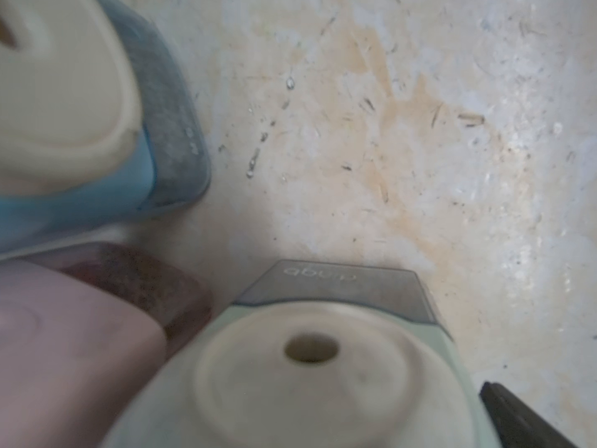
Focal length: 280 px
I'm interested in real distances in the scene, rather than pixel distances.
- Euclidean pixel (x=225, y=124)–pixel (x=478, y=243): 10 cm.
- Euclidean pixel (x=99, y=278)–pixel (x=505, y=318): 14 cm.
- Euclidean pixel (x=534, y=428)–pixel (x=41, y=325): 12 cm.
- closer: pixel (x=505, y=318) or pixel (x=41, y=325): Pixel (x=41, y=325).
